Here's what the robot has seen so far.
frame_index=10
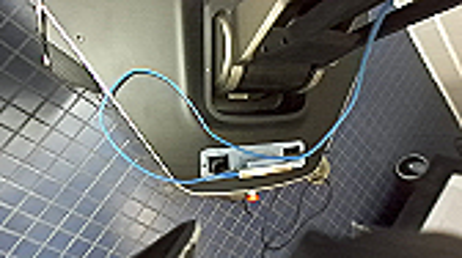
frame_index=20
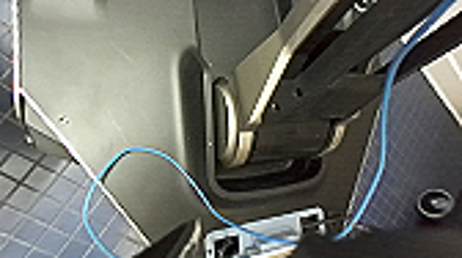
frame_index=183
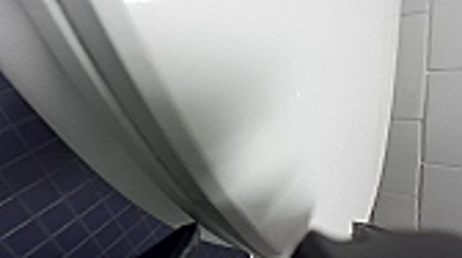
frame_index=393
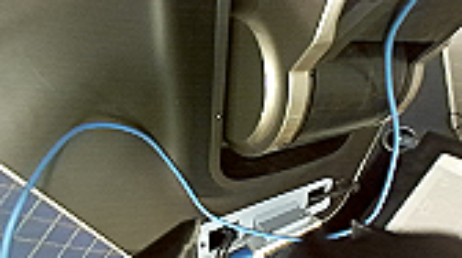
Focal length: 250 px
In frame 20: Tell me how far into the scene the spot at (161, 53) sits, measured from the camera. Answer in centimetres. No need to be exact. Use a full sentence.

The camera is separated from the spot at (161, 53) by 35 centimeters.

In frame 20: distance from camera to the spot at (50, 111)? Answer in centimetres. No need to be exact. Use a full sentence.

The depth of the spot at (50, 111) is 30 centimeters.

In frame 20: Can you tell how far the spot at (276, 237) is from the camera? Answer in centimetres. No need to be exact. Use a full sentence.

The scene depth at the spot at (276, 237) is 38 centimeters.

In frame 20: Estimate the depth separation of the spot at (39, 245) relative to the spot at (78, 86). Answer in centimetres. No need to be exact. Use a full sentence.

The spot at (39, 245) is farther from the camera than the spot at (78, 86) by 25 centimeters.

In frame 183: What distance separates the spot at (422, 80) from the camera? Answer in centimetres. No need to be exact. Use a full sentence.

The camera sees the spot at (422, 80) at a depth of 36 centimeters.

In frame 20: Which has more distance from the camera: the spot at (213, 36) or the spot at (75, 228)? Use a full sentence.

Between the spot at (75, 228) and the spot at (213, 36), the greater distance from the camera belongs to the spot at (75, 228).

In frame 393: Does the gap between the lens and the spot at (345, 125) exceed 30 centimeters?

No.

